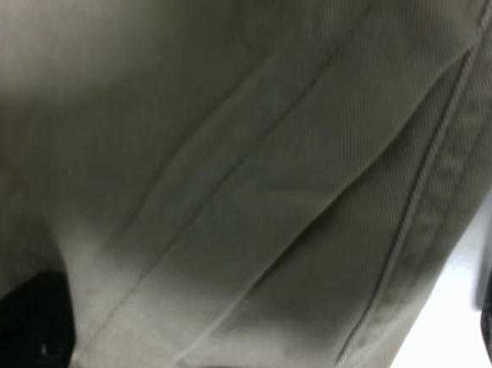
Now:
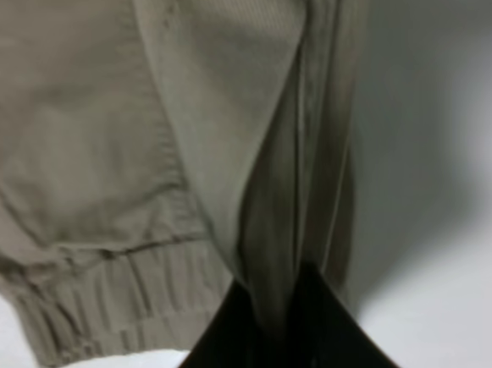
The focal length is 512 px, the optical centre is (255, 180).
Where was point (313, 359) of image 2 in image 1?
on the gripper
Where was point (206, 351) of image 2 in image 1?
on the gripper
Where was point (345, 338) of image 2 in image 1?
on the gripper
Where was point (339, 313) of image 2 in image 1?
on the gripper
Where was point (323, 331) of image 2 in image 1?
on the gripper
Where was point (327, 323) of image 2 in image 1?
on the gripper
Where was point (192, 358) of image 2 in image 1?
on the gripper
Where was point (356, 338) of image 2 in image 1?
on the gripper
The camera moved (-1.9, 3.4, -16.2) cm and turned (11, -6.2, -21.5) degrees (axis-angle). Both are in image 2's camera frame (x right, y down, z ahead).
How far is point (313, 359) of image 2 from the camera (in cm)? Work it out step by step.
Same point in image 1: it moves with the camera, so can't triangulate
Depth by eye ≈ 9.1 cm
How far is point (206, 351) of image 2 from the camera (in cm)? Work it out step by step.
Same point in image 1: it moves with the camera, so can't triangulate
Depth by eye ≈ 8.7 cm
